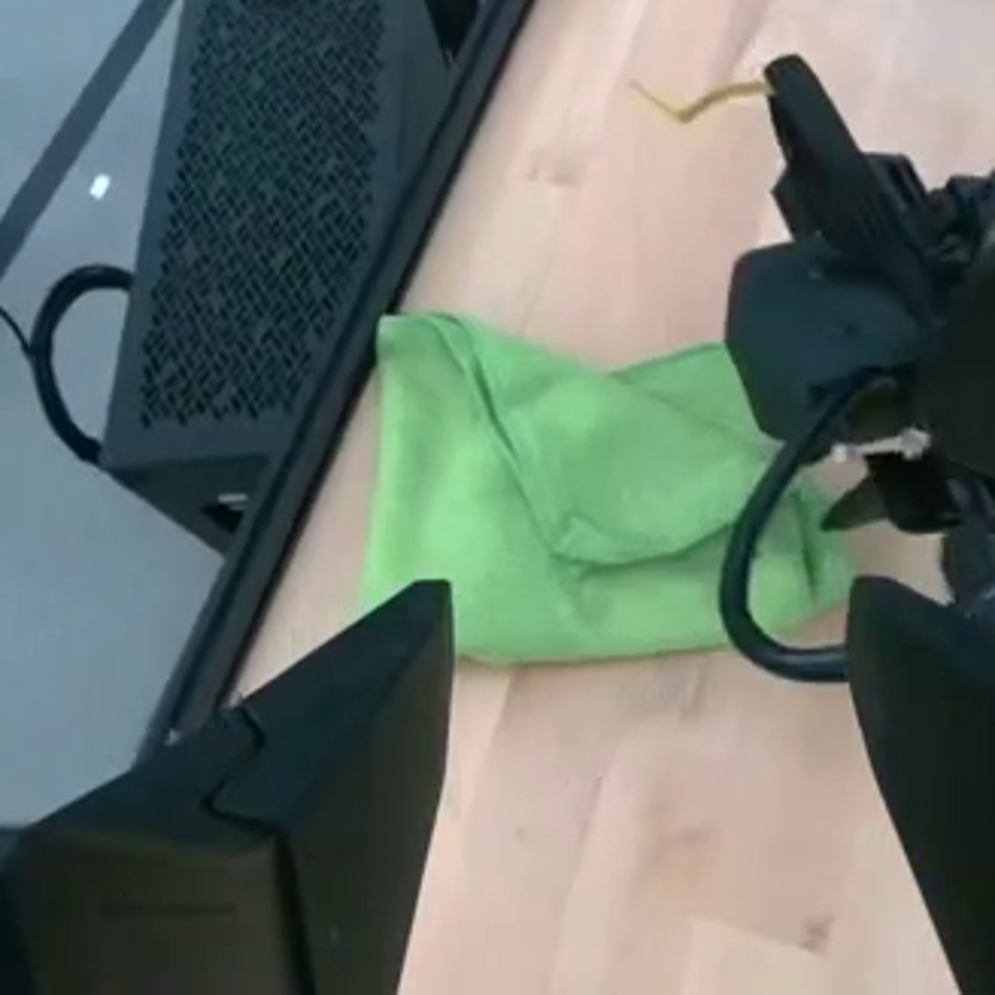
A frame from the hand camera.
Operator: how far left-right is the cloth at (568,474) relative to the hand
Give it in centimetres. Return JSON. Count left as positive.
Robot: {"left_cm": 1.0}
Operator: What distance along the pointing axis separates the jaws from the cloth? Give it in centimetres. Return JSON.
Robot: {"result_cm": 28.1}
